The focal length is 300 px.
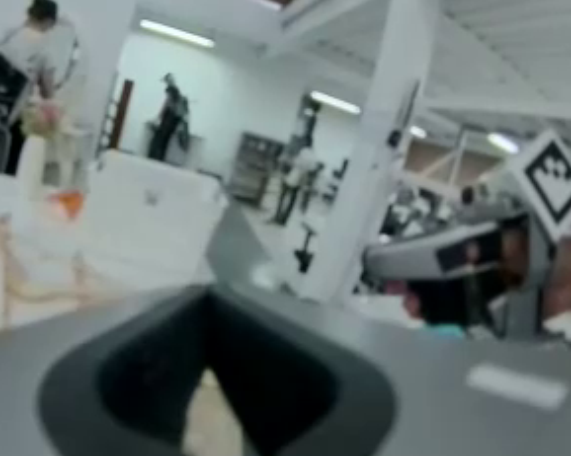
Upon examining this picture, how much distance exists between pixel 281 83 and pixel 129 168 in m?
4.589

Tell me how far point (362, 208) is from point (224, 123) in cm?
348.6

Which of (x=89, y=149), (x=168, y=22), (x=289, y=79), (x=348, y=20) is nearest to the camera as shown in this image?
(x=89, y=149)

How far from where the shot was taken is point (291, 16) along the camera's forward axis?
10.470 ft

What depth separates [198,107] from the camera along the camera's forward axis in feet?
14.313

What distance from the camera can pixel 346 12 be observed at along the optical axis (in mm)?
2201

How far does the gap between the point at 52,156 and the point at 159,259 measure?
1.570 metres

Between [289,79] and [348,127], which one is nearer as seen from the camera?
[289,79]

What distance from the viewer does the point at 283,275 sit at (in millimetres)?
2770

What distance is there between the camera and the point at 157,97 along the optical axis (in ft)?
13.220

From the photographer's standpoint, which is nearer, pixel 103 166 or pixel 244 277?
pixel 103 166

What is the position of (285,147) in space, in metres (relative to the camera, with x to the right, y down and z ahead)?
(0.031, -1.399, 5.152)

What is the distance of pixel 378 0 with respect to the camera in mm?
1857

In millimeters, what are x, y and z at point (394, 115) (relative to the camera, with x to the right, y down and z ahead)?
(672, -633, 1710)

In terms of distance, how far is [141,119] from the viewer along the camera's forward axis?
4062 millimetres

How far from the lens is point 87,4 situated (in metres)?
1.522

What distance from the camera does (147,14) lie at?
11.218ft

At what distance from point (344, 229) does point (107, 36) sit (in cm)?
230.4

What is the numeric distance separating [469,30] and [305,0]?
1.745m

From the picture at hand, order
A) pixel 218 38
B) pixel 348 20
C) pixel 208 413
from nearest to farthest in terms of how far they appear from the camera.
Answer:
pixel 208 413
pixel 348 20
pixel 218 38

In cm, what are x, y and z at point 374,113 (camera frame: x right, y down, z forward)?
(58.4, -68.7, 180.7)

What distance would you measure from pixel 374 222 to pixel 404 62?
0.999m

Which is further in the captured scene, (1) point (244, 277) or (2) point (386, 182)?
(1) point (244, 277)
